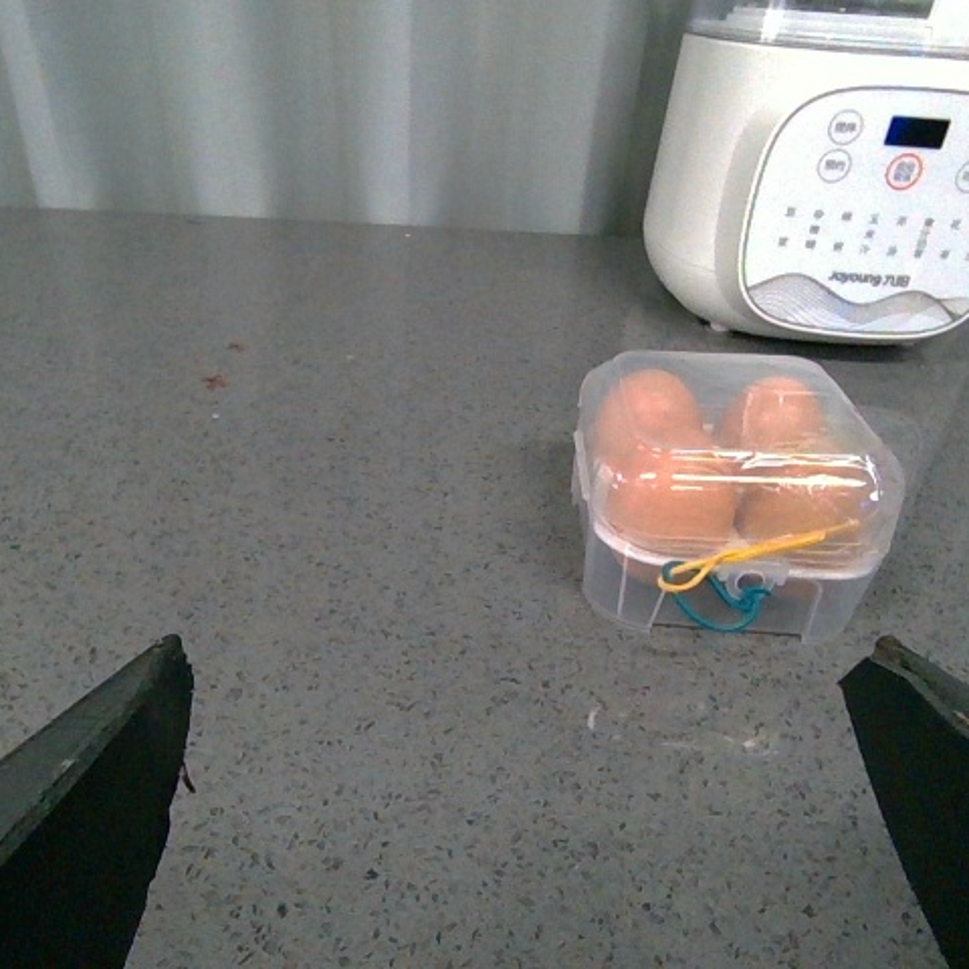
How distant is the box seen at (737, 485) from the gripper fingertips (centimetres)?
Around 17 cm
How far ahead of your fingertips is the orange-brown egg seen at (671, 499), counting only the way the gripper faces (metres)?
Around 0.14 m
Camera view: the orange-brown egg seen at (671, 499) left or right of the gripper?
Right
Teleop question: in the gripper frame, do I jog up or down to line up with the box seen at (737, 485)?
Down
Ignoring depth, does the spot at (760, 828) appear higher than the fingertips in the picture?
No
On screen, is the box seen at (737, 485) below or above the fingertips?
Above
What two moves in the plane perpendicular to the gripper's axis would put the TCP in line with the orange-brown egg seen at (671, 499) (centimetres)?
Right by 6 cm; down by 6 cm
